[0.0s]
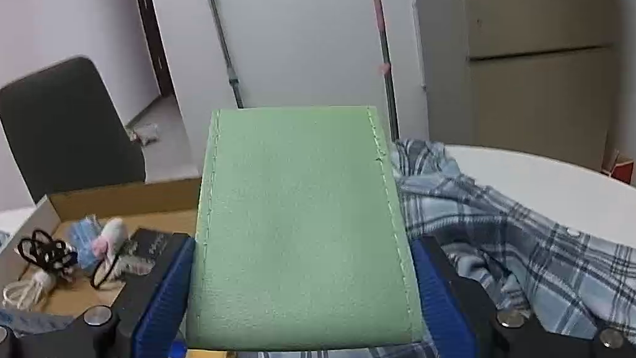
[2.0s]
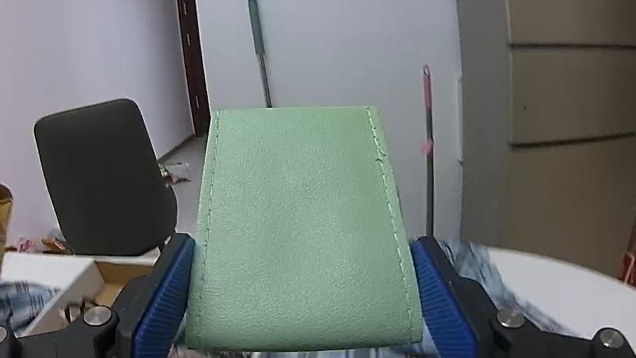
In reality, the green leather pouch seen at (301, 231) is 6.9 cm wide.
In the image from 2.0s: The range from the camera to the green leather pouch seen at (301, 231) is 12.1 cm.
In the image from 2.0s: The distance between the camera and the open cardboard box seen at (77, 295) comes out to 37.1 cm.
